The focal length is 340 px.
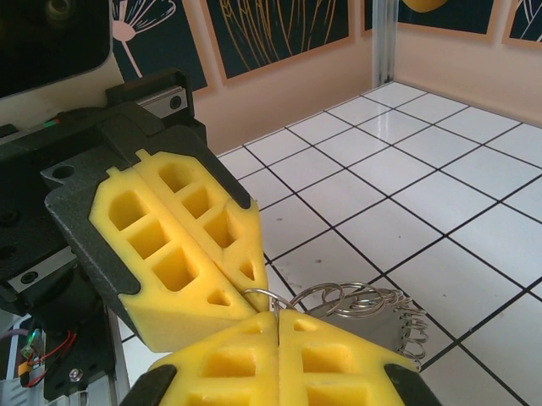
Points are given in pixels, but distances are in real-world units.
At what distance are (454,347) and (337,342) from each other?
12.18 inches

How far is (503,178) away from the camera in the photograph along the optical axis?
474 mm

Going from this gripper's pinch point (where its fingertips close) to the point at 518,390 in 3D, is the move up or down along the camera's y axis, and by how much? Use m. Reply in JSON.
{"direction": "down", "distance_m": 0.120}

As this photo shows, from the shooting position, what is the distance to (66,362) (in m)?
0.365

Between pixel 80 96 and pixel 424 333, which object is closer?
pixel 80 96

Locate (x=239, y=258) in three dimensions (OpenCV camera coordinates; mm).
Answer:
(-10, 16, 103)

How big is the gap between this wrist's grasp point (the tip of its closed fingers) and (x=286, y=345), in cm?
2.3

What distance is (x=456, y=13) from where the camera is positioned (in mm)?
633

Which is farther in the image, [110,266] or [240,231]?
[240,231]

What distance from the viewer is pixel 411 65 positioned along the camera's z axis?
777 millimetres

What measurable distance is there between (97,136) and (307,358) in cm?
9.8

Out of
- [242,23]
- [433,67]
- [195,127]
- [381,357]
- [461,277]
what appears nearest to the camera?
[381,357]

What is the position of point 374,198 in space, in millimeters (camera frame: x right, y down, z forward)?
(153, -12, 492)

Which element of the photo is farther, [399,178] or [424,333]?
[399,178]

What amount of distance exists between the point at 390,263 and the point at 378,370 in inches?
14.26

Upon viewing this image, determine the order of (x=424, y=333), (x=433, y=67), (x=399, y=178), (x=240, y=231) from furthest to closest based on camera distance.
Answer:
(x=433, y=67)
(x=399, y=178)
(x=424, y=333)
(x=240, y=231)

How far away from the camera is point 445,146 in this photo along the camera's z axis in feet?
1.819

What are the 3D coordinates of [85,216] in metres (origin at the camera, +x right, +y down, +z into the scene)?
(-0.053, 0.003, 0.096)

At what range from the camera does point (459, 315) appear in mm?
336

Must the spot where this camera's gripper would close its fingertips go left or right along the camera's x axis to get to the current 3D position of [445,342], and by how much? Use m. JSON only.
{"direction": "right", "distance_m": 0.166}

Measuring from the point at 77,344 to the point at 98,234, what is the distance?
367 millimetres

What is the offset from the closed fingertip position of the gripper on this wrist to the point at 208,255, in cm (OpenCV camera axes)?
(-2.1, -2.0, 0.7)

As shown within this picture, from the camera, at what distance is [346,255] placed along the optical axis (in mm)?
420

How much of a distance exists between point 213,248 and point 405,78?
851 millimetres

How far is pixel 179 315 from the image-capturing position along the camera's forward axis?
0.298 ft

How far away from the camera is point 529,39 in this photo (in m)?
0.547

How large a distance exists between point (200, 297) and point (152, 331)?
1.9 cm
